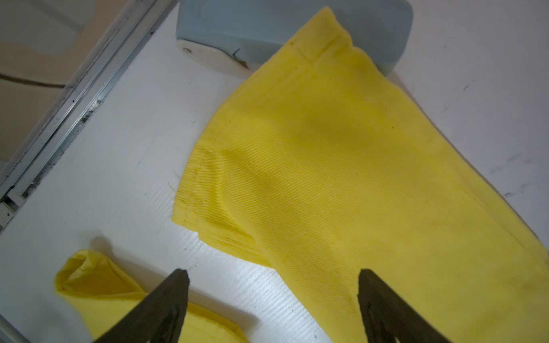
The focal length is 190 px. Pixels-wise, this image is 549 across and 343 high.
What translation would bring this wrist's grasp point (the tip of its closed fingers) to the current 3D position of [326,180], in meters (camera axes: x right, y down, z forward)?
(0.044, -0.043, 0.065)

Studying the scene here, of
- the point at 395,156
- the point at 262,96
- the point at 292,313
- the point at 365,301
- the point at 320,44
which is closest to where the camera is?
the point at 365,301

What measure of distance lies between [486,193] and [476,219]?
0.022 meters

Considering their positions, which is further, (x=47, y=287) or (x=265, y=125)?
(x=47, y=287)

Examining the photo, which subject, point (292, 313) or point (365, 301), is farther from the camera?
point (292, 313)

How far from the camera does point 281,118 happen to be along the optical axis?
0.487 ft

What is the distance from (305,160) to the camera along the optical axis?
0.157 m

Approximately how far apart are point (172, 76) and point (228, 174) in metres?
0.096

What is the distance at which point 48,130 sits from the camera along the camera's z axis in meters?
0.218

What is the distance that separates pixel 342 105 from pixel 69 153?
24.7cm

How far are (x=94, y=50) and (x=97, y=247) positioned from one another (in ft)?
0.644

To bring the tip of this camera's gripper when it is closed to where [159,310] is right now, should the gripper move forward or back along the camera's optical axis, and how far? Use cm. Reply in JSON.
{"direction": "back", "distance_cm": 2.3}

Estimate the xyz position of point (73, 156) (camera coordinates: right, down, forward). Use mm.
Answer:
(-187, -12, 178)

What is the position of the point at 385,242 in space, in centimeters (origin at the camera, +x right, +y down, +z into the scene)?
(9.8, 5.9, 16.8)

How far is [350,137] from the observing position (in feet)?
0.511

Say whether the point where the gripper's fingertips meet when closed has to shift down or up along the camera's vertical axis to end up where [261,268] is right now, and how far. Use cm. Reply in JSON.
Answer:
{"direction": "down", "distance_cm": 3.6}

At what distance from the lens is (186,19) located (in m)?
0.123

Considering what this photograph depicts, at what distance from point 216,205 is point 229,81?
10.2 cm

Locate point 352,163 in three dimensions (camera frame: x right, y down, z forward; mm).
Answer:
(66, -5, 158)

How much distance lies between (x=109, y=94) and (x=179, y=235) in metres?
0.136

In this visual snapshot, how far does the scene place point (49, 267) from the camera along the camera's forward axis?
0.190m

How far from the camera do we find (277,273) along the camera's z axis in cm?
18.1

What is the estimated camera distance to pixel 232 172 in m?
0.158

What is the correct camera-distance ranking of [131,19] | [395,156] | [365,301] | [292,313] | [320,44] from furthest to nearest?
[131,19] > [292,313] > [395,156] > [320,44] > [365,301]

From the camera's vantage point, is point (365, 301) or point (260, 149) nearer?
point (365, 301)

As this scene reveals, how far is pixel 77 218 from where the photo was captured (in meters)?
0.184

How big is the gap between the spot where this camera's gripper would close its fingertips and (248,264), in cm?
9.5
